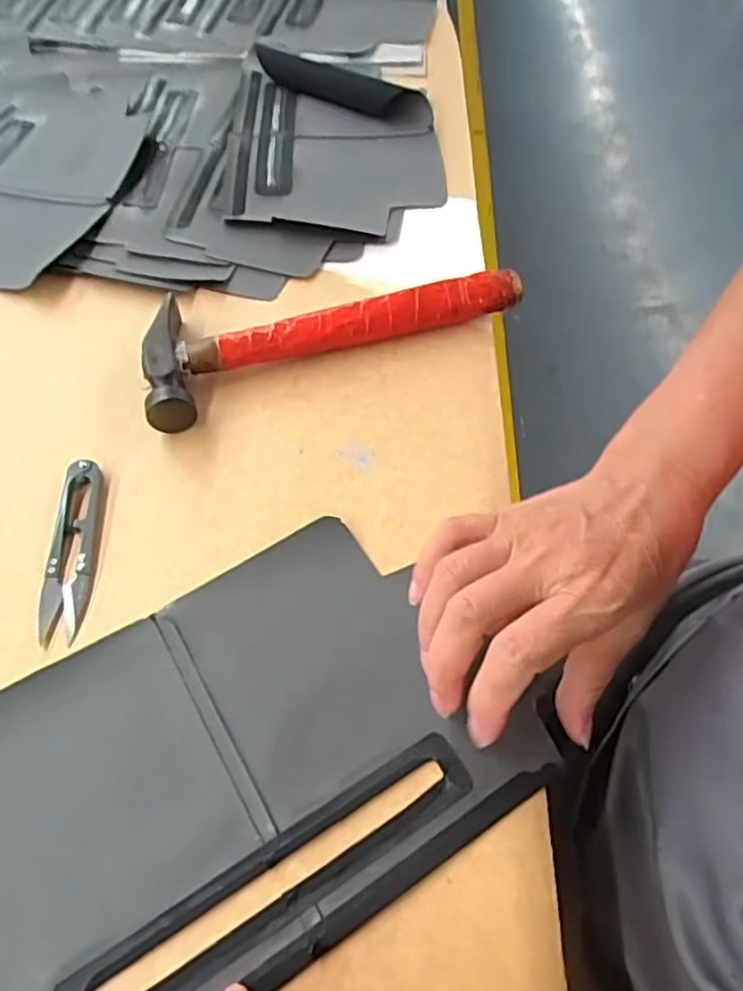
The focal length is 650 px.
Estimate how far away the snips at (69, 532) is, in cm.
34.2
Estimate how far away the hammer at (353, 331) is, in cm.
42.6
